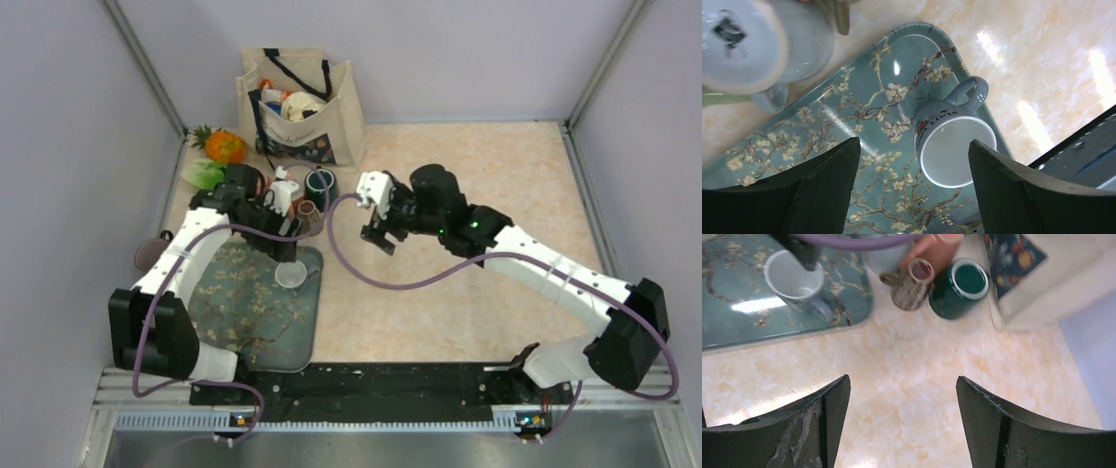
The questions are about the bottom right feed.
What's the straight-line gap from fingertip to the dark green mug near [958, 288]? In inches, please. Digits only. 9.7
